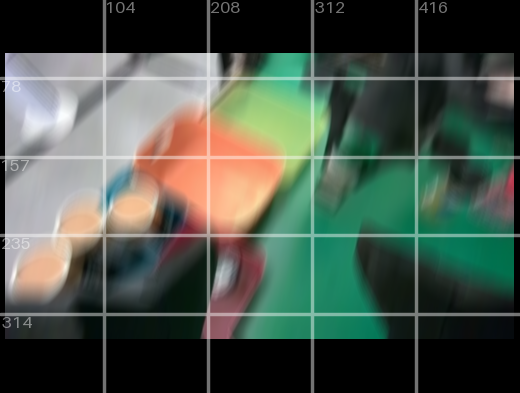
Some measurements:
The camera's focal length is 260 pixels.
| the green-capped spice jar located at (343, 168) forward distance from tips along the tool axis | 8 in |
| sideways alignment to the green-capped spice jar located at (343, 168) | 3 in to the right |
